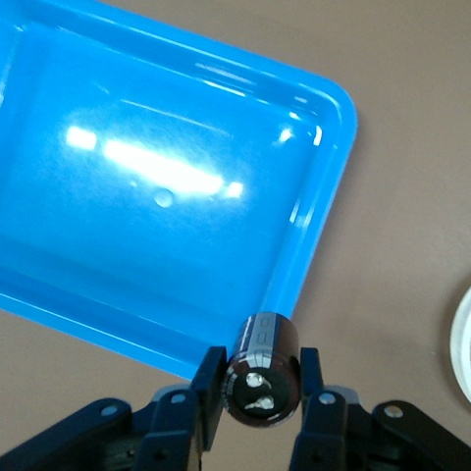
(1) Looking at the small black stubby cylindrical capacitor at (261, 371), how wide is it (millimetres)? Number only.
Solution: 26
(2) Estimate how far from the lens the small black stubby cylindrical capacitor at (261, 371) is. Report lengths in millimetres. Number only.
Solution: 135
